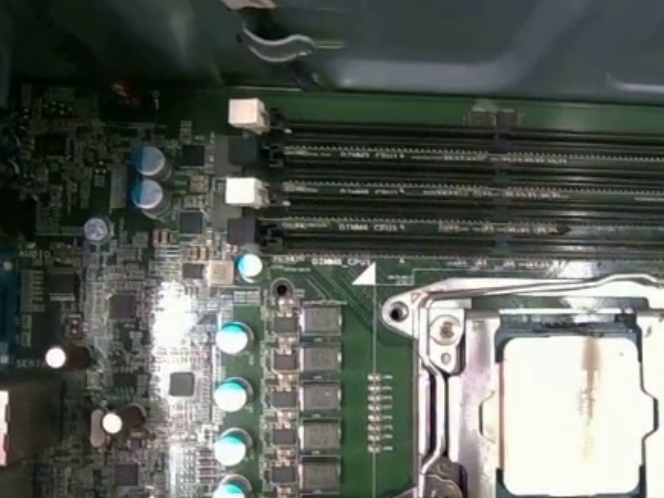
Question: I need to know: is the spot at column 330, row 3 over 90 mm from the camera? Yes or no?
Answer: Yes.

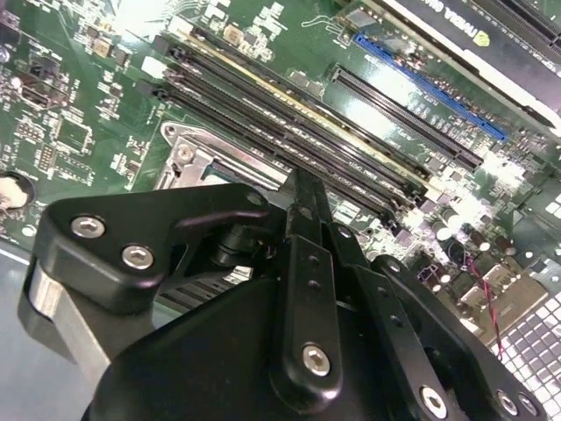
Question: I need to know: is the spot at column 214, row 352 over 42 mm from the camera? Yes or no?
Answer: Yes.

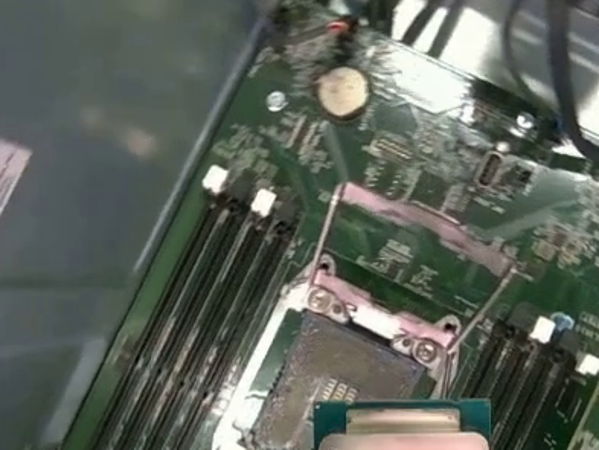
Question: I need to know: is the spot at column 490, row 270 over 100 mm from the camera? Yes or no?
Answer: Yes.

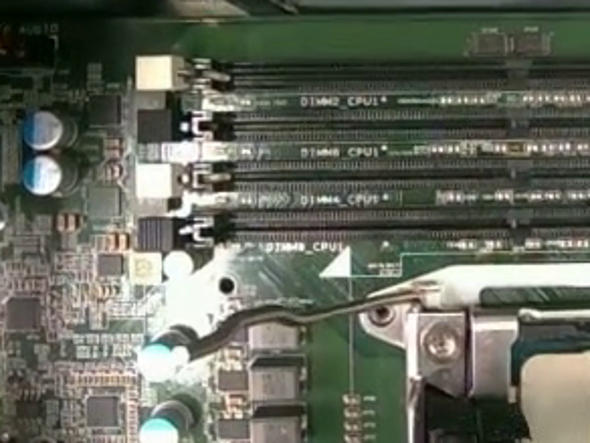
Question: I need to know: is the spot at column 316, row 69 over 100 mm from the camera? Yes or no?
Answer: Yes.

